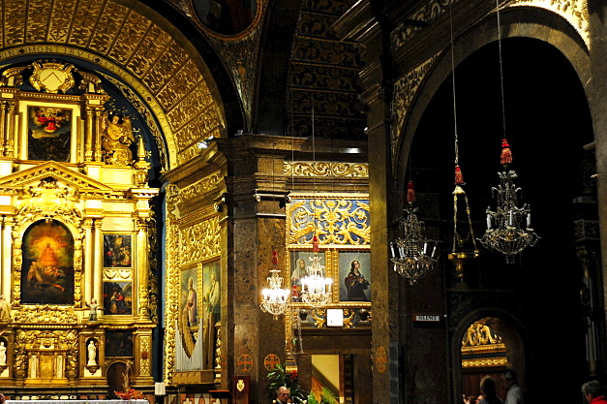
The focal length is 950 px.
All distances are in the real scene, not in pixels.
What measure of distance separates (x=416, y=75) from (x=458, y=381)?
3.96m

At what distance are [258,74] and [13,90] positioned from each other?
6999 millimetres

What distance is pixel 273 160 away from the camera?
1898 cm

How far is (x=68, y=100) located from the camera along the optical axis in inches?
904

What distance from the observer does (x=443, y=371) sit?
12279mm

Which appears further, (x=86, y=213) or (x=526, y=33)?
(x=86, y=213)

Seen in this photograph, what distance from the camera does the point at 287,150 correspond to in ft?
62.5

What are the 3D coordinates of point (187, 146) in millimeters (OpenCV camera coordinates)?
(-2731, -1298, 22295)

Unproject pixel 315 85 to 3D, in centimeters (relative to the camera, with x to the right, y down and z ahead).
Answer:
(23, -237, 1954)

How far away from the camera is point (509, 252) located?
31.6 feet

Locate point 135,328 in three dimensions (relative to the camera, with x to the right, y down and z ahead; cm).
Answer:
(-404, 304, 2260)

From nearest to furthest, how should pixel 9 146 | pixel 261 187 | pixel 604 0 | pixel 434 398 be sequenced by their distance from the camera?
pixel 604 0, pixel 434 398, pixel 261 187, pixel 9 146

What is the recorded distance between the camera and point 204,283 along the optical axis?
20662 mm

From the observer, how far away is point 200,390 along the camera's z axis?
19539mm

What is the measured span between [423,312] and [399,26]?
3809 millimetres

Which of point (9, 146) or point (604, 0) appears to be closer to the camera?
point (604, 0)

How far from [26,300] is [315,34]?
929 centimetres

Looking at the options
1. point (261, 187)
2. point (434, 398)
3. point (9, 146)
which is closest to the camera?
point (434, 398)

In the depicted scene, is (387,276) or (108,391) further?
(108,391)

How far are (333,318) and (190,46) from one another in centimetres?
631

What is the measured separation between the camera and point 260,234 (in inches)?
732

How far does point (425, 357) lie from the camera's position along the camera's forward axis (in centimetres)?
1221

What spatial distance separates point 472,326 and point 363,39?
6922mm
